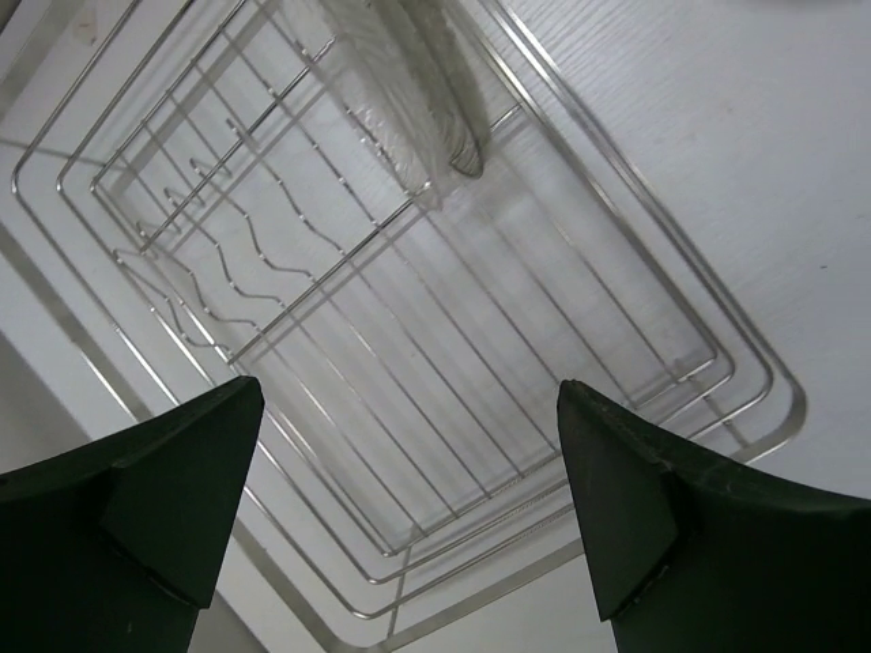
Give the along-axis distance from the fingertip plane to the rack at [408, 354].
15.2 centimeters
